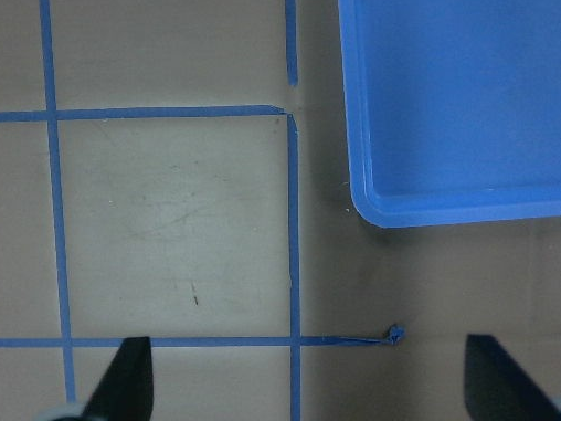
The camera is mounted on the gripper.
the blue tray near (483,31) along-axis offset from the jaw tips = 350 mm
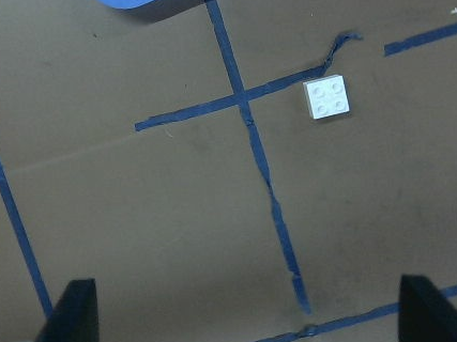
the white block near (326,94) along-axis offset from the jaw tips = 281 mm
